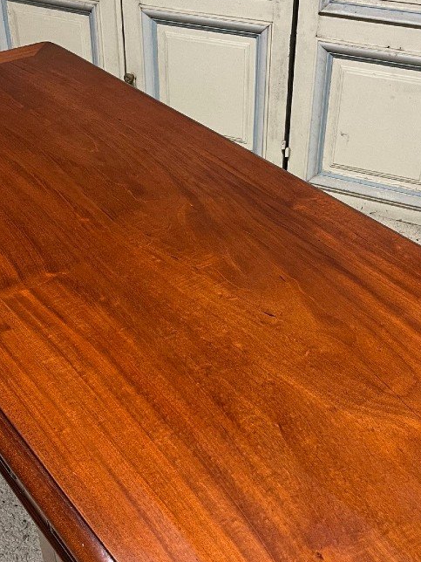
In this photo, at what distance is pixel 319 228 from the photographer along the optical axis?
139cm

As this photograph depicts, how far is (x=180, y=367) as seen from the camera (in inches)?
41.4

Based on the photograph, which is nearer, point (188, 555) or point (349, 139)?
point (188, 555)

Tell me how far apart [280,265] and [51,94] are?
875mm

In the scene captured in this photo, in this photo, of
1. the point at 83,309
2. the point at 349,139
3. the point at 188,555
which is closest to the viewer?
the point at 188,555

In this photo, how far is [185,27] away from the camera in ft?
9.24

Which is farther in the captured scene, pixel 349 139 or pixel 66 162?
pixel 349 139

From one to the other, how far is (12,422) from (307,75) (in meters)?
2.01

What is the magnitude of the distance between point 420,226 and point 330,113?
1.67 ft

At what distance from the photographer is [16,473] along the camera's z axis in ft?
3.03

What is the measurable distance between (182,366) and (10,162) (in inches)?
28.5

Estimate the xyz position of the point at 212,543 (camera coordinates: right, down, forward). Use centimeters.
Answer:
(0, 29, 82)

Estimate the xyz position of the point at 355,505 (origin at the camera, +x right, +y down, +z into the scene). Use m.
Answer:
(0.16, 0.26, 0.87)

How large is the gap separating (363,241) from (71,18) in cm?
208

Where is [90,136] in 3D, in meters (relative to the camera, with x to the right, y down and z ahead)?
(-0.26, -0.31, 1.68)

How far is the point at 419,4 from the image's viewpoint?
241cm

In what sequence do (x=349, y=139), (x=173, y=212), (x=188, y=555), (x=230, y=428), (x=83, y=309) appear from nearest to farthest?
(x=188, y=555) → (x=230, y=428) → (x=83, y=309) → (x=173, y=212) → (x=349, y=139)

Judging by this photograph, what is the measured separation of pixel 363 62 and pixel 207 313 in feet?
5.53

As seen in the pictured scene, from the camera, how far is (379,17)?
2.48 m

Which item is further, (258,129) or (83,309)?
(258,129)

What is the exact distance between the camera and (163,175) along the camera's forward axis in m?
1.53

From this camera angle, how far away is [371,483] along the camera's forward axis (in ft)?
2.93

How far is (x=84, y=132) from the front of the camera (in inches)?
66.7
